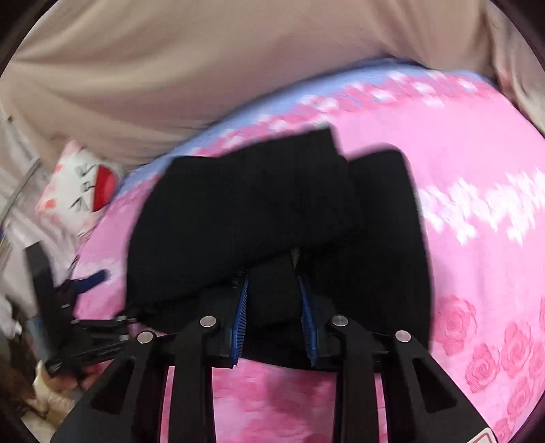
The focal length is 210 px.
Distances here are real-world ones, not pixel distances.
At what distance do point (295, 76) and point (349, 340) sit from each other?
45.6cm

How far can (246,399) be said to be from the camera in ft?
0.397

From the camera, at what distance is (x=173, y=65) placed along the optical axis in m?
0.289

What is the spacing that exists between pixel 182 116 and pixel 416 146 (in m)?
0.504

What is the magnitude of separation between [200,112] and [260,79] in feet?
0.571

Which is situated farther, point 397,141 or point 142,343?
point 397,141

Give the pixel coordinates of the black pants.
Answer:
[258,211]

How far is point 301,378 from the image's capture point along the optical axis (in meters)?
0.118

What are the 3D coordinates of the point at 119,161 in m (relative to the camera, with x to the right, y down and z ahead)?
(-0.604, -0.262, 0.632)

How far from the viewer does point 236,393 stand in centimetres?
12.7

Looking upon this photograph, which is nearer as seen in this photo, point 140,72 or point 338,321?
point 338,321

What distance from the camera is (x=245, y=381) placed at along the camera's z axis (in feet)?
0.430

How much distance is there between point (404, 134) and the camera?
0.703ft

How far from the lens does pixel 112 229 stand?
51.5 cm

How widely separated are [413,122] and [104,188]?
3.225ft

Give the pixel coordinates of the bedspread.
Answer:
[477, 190]

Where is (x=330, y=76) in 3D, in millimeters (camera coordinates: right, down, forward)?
(120, -326, 354)

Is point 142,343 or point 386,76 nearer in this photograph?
point 142,343

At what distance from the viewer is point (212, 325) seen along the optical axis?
0.243 feet
